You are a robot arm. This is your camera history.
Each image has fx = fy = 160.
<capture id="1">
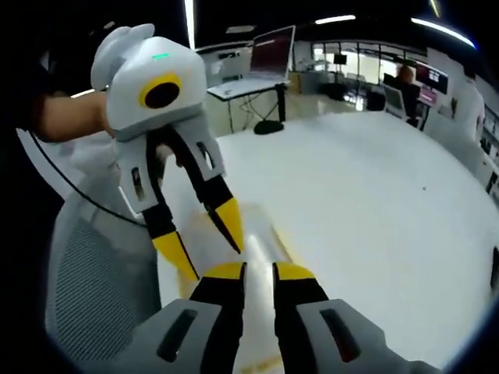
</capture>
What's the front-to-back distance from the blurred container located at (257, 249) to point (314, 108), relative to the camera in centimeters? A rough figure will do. 284
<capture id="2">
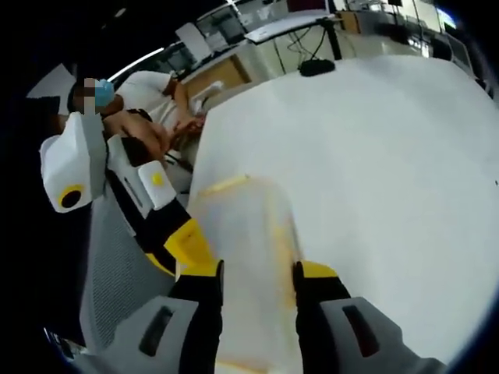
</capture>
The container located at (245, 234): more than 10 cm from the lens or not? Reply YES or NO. YES
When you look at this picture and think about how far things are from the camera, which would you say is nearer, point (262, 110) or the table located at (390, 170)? table located at (390, 170)
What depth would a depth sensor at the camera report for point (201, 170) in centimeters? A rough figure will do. 32
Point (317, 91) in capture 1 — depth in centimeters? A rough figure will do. 398
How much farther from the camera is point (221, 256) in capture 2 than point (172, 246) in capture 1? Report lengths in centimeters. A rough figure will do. 10
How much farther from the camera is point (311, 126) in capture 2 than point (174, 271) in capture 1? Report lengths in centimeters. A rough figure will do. 4
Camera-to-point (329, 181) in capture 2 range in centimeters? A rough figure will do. 19
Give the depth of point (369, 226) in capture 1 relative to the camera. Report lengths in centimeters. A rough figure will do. 22
